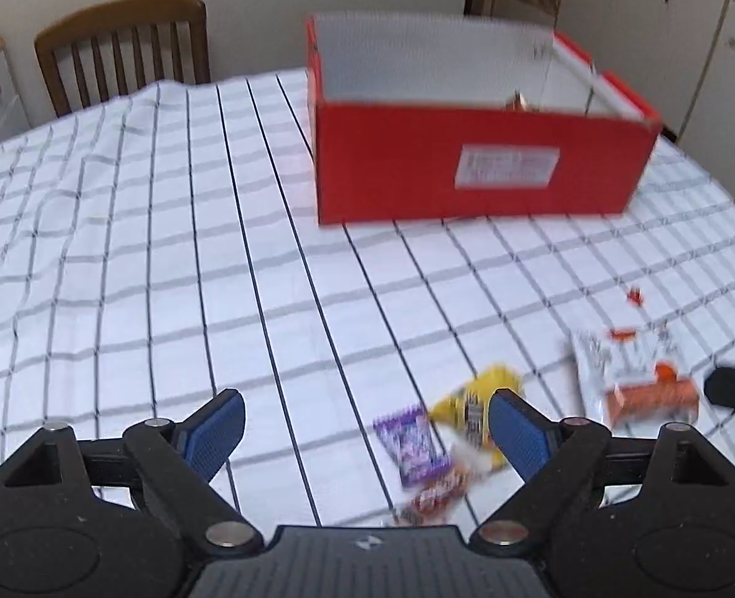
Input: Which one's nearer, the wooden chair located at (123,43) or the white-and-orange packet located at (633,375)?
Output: the white-and-orange packet
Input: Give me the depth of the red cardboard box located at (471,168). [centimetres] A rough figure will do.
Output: 32 centimetres
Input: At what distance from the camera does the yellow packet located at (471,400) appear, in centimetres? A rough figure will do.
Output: 23 centimetres
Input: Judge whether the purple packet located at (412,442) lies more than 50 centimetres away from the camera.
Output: no
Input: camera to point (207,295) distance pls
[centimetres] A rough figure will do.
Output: 30 centimetres
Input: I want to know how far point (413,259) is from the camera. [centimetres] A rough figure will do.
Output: 33 centimetres
